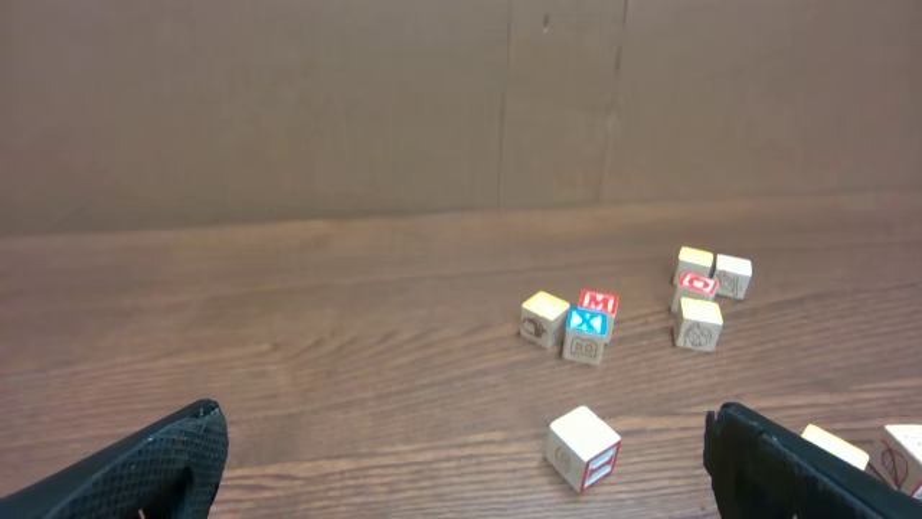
Hey, can you tell me whether the yellow block at pixel <542, 303> is to the left of the gripper?
a) Yes
b) No
b
For the yellow block at pixel <542, 303> to end up at the pale block at pixel <699, 322>, does it shift right or left?
a) left
b) right
b
Will the fingertips go beyond the pale block at pixel <699, 322> if the gripper is pushed forward 16 cm?
a) Yes
b) No
b
In which horizontal direction in the image should the gripper be moved to line up with the white block at pixel <584, 441>?
a) left
b) right
b
